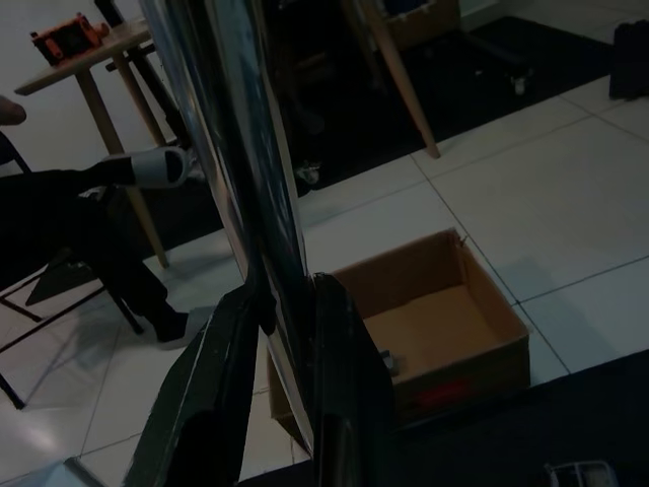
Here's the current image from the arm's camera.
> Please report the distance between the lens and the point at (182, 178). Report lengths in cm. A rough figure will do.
Around 105 cm
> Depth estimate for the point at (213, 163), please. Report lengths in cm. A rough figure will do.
Around 8 cm
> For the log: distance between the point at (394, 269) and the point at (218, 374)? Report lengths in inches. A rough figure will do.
Around 31 in
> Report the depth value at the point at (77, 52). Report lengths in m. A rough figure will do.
Around 1.07 m
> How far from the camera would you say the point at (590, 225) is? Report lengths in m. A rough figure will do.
Around 0.90 m
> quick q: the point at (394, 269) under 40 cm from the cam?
No
